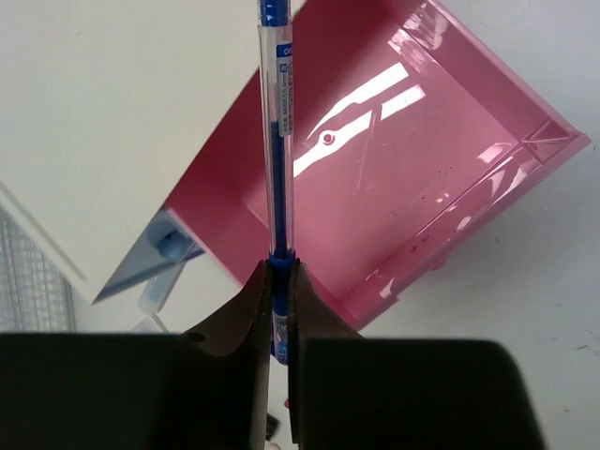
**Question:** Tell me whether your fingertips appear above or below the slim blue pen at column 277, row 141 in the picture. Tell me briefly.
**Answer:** In the picture, the fingertips are below the slim blue pen at column 277, row 141.

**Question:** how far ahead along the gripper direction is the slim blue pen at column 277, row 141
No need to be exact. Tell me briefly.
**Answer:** 0.01 m along the approach axis.

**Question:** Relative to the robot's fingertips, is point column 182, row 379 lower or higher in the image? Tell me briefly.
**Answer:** In the image, point column 182, row 379 appears lower than the robot's fingertips.

